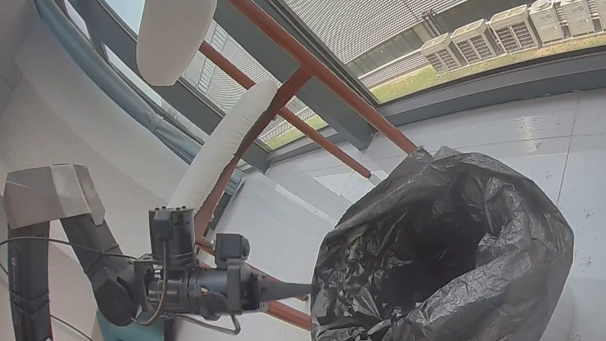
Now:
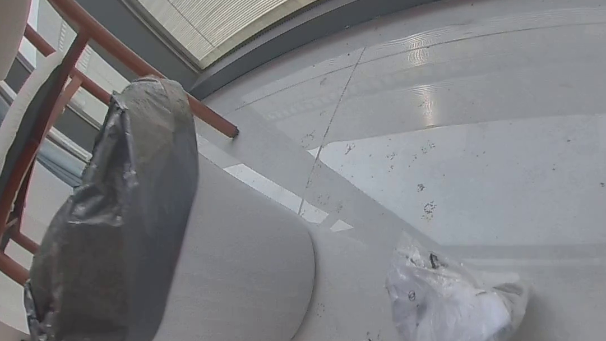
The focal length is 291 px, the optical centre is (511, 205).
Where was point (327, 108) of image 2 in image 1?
[551, 172]
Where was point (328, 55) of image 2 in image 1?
[533, 119]
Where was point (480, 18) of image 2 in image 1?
out of view
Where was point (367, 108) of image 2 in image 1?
[595, 179]
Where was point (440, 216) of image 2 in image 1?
out of view
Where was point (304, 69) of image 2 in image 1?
[509, 129]
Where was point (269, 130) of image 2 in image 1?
hidden
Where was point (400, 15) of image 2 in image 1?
[599, 92]
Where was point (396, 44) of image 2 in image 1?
[605, 122]
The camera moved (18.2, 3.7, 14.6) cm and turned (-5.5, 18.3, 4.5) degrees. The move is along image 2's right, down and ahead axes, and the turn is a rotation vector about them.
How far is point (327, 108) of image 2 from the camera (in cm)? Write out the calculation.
Match in image 1: (551, 172)
Lens distortion: too large to triangulate
Depth by eye ≈ 40.0 cm
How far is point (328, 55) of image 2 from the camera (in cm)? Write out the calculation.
Match in image 1: (533, 119)
Lens distortion: too large to triangulate
Depth by eye ≈ 46.8 cm
